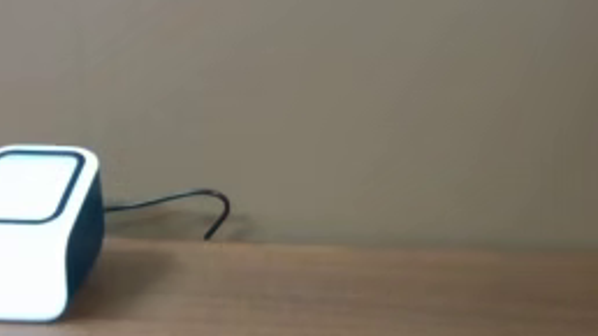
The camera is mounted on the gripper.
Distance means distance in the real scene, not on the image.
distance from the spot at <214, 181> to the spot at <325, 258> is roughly 0.115 m
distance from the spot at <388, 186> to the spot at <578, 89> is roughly 0.169 m
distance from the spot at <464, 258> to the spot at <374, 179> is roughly 0.099 m
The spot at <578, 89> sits 0.590 m from the camera.
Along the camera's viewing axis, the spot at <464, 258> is 0.611 m out.
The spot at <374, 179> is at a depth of 0.627 m.
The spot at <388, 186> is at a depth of 0.628 m.
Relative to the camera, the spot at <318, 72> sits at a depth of 0.605 m.
